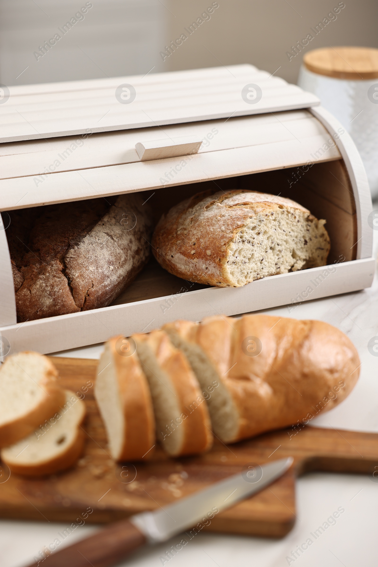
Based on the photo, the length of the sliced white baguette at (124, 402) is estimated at 8.9 cm.
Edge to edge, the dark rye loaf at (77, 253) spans 14.7 cm.
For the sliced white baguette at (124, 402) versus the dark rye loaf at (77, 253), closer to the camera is the sliced white baguette.
